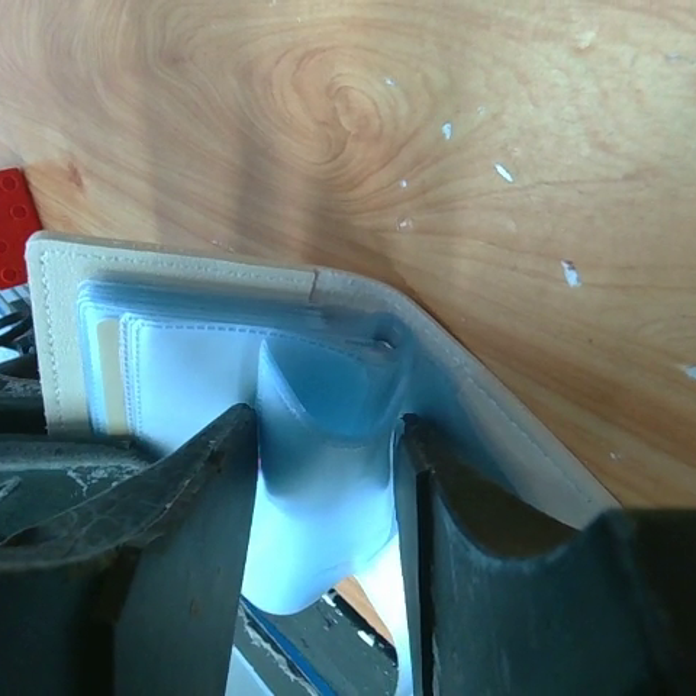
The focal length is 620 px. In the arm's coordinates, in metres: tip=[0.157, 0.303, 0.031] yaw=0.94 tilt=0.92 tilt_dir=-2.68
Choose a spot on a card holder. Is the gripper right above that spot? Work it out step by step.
Card holder: pixel (176, 270)
Going straight down, the gripper lands at: (324, 419)
Offset right in the picture: about -0.019 m
Offset up in the picture: about 0.039 m
Picture right, in the arm's axes = (cos(yaw), sin(yaw)) = (cos(0.94), sin(0.94)) = (0.590, 0.808)
Picture up, in the arm's axes = (-sin(yaw), cos(yaw)) = (-0.808, 0.590)
Move = offset right * picture right + offset up * picture up = -0.019 * (0.590, 0.808) + 0.039 * (-0.808, 0.590) = (-0.043, 0.008) m
Goal = tip + move = (0.157, 0.303) + (-0.043, 0.008) = (0.114, 0.311) m
Length of the move = sqrt((-0.043)^2 + 0.008^2) = 0.044 m
Lined up (within 0.02 m)? 0.044 >= 0.02, so no
